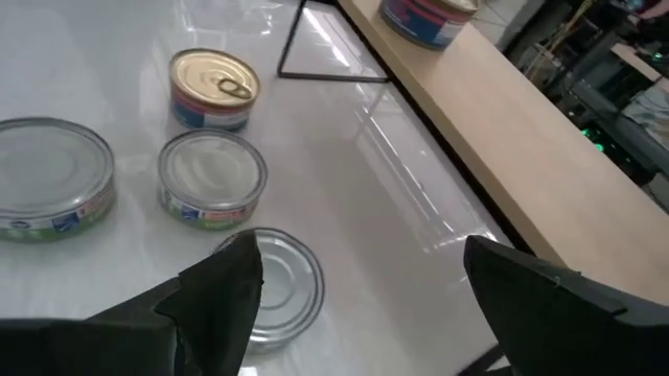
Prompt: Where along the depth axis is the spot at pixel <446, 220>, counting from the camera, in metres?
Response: About 0.413 m

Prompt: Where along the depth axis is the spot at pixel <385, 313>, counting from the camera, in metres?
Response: About 0.301 m

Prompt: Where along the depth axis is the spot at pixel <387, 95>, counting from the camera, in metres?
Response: About 0.545 m

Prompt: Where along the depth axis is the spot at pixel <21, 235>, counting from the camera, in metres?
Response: About 0.213 m

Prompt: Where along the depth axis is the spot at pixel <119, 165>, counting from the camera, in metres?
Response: About 0.286 m

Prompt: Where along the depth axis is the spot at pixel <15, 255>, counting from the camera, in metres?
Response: About 0.218 m

